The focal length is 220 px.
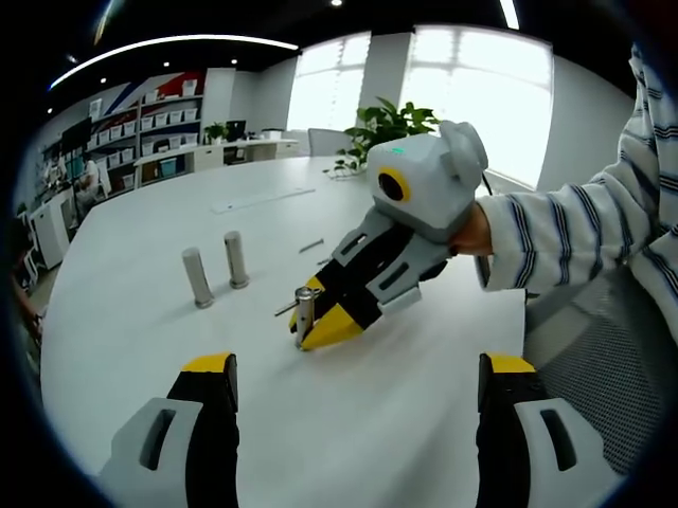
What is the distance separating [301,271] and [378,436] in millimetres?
216

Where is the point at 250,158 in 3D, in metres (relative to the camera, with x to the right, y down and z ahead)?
(-1.814, -1.783, 3.345)

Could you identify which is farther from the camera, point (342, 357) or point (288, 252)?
point (288, 252)

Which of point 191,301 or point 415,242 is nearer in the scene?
point 415,242

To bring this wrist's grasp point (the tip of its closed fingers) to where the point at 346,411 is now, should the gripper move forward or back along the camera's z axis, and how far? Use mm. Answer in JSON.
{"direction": "forward", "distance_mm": 29}

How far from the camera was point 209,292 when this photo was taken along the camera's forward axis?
0.208 m

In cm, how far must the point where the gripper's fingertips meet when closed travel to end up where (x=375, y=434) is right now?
7.3

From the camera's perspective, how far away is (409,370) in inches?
7.20

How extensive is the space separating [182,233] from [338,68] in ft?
12.498

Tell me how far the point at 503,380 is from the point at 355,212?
469mm

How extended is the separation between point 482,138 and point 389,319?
2.543m

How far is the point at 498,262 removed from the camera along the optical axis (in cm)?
17.2

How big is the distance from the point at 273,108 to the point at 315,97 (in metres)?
1.350

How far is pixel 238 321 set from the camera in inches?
7.89

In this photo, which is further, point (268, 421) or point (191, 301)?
point (191, 301)

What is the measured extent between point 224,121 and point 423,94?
4506 millimetres

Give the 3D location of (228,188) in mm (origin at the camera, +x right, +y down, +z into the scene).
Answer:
(-373, -211, 567)

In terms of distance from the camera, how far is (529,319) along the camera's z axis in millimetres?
274

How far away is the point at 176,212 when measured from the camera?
1.305 feet

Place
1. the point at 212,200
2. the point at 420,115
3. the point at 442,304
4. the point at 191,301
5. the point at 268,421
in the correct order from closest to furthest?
1. the point at 268,421
2. the point at 191,301
3. the point at 442,304
4. the point at 212,200
5. the point at 420,115

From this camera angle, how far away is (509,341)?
220mm

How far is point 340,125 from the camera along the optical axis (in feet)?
9.969

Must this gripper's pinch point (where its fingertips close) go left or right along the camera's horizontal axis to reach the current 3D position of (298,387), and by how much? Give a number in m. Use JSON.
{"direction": "left", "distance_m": 0.048}

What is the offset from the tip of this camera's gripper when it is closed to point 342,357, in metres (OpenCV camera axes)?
(-0.014, 0.029, 0.073)

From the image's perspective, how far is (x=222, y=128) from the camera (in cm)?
238.7

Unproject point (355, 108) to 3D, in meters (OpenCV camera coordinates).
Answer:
(0.020, -2.233, 2.766)

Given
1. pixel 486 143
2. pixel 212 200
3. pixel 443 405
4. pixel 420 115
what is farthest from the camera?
pixel 486 143
